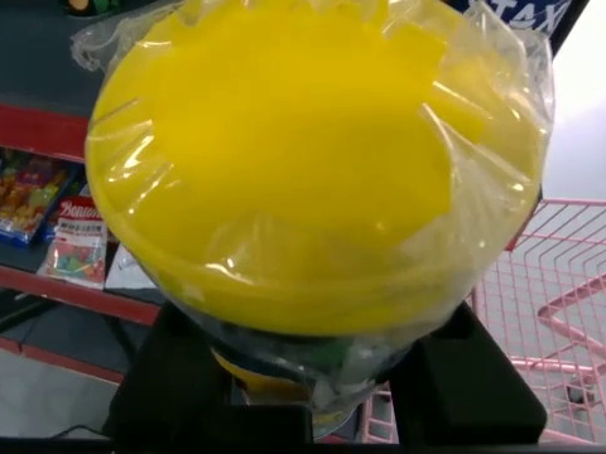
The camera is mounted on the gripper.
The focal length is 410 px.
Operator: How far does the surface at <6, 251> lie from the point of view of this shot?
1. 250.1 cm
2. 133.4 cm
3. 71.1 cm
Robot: 3
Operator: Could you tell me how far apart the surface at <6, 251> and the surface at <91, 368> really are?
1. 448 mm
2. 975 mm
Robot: 1
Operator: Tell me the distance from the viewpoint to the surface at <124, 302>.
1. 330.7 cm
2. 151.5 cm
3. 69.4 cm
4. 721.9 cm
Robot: 3
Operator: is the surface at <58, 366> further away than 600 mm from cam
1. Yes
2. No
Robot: 1
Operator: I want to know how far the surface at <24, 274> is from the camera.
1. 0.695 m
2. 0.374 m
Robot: 1
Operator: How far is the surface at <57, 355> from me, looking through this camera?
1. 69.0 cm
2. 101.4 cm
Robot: 2
